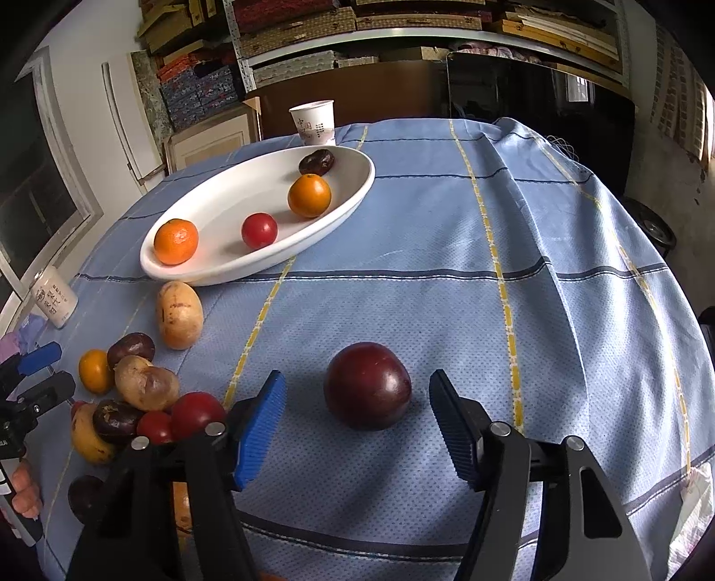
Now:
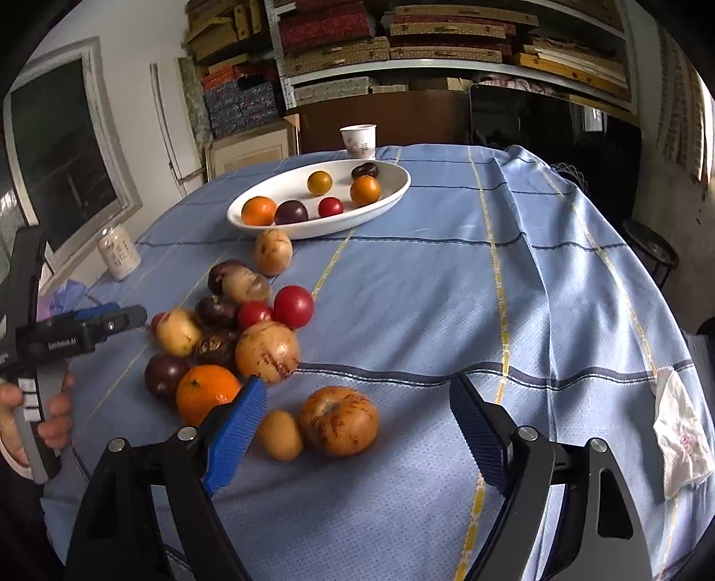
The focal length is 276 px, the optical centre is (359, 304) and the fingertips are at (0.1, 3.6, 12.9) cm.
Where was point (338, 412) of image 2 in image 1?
out of view
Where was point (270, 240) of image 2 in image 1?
[167, 305]
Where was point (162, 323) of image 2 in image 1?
[74, 426]
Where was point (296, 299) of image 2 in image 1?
[198, 412]
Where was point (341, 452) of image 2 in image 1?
out of view
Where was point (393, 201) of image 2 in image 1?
[349, 210]
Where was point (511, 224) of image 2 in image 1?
[525, 238]
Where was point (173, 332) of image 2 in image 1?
[83, 443]
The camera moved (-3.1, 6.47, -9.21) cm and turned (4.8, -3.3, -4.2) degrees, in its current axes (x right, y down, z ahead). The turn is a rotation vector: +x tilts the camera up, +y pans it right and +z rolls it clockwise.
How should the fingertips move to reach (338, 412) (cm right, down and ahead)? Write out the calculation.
In image 1: out of view, so can't triangulate
Estimated depth ≈ 13.0 cm
Right of the camera ≈ -1.1 cm
Down from the camera ≈ 5.4 cm
From the fingertips = (right, down, depth) - fingertips = (-1.1, 5.4, 13.0) - (0.1, 3.6, 12.9) = (-1.2, 1.8, 0.1) cm
If I closed now, would that point be between the fingertips? maybe
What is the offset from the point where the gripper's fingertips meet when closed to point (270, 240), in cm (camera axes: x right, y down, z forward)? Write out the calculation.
In image 1: (167, 305)
Lens distortion: too large to triangulate
Estimated depth ≈ 24.6 cm
Right of the camera ≈ -8.5 cm
Down from the camera ≈ -6.1 cm
From the fingertips = (right, down, depth) - fingertips = (-8.5, -6.1, 24.6) - (0.1, 3.6, 12.9) = (-8.6, -9.7, 11.7) cm
If I closed now, would that point be between the fingertips? no
